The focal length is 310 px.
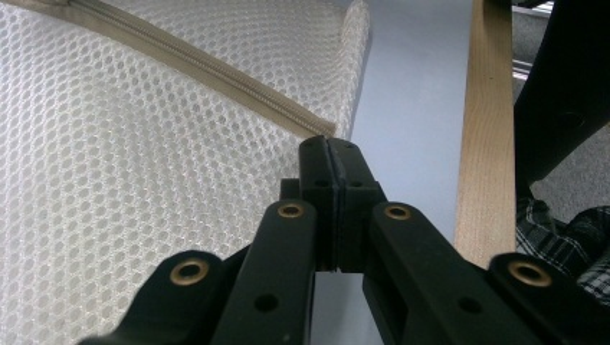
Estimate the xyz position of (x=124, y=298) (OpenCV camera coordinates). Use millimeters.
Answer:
(-50, 35, 87)

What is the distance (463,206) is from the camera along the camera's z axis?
0.383 ft

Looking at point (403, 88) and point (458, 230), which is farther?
point (403, 88)

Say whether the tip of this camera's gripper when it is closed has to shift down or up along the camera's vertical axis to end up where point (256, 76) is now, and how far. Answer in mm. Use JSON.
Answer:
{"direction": "up", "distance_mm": 45}

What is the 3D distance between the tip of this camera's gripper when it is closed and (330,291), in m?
0.035

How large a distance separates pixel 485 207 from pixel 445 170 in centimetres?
2.1

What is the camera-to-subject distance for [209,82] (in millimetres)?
119

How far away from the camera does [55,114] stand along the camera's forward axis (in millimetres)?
110

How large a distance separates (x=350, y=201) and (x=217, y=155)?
0.056m

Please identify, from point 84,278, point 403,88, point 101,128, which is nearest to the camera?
point 84,278

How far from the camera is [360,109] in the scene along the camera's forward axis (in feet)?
0.429

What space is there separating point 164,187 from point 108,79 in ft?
0.167

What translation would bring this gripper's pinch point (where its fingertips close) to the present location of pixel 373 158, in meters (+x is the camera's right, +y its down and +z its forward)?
(0.016, -0.012, 0.007)

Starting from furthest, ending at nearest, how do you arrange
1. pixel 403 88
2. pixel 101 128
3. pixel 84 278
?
pixel 403 88, pixel 101 128, pixel 84 278

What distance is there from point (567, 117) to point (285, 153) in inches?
10.11

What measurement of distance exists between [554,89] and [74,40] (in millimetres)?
305

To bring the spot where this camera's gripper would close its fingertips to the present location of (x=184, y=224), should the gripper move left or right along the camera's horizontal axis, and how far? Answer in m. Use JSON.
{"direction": "left", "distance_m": 0.048}

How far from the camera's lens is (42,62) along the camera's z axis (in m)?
0.118

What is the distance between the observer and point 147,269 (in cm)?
9.1

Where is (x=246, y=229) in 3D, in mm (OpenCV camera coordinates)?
(-18, 18, 99)

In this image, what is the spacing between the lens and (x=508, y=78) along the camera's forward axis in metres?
0.157

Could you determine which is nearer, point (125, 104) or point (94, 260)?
point (94, 260)

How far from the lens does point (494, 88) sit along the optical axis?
15.1cm

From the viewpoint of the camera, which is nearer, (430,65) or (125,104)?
(125,104)

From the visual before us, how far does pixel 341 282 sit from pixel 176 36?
0.377 feet

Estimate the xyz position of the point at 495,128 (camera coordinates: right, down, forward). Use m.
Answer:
(0.086, -0.019, 0.138)

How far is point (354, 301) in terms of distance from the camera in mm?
95
